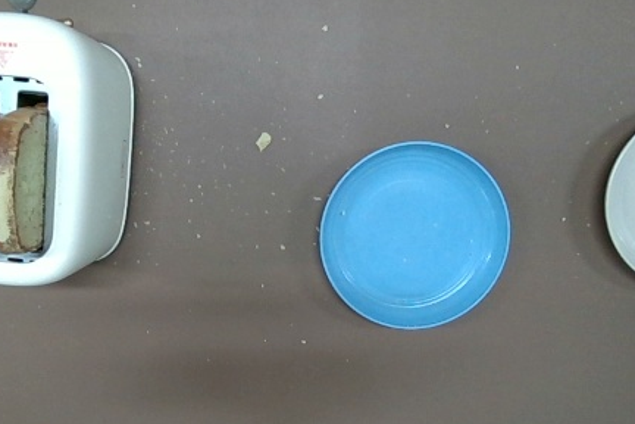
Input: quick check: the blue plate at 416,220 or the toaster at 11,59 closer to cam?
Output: The toaster.
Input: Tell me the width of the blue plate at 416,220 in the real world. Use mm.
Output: Looks like 197 mm.
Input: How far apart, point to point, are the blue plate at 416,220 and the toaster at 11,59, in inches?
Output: Roughly 16.6 in in a straight line.
